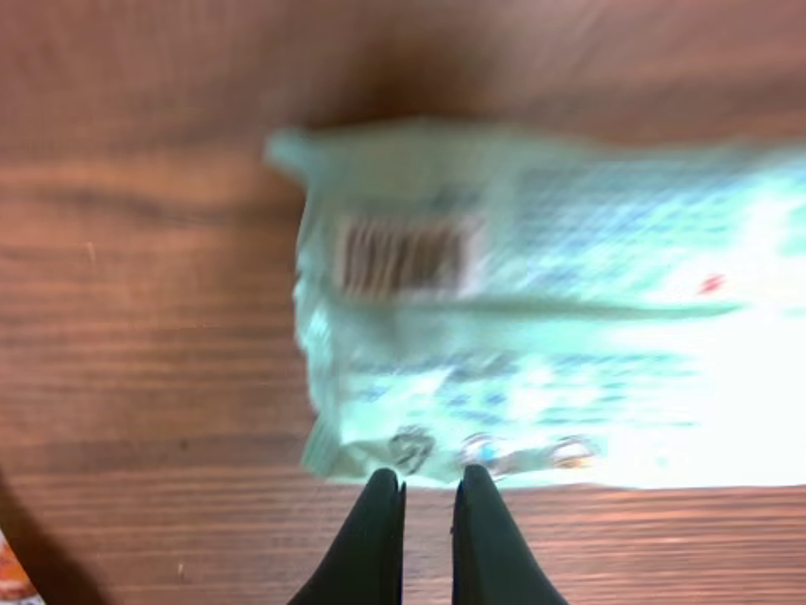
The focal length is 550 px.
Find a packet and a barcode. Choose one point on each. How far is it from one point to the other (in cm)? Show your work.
Packet: pixel (600, 313), depth ≈ 12.1 cm
Barcode: pixel (403, 257), depth ≈ 11.6 cm
Gap in the image plane ≈ 4.5 cm
Depth gap = 12.1 − 11.6 = 0.5 cm
Straight-line distance = √(gap in the image plane² + depth gap²) = √(4.5² + 0.5²) = 4.5 cm
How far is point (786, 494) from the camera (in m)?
0.150
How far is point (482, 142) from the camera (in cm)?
11.3
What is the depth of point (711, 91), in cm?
11.0
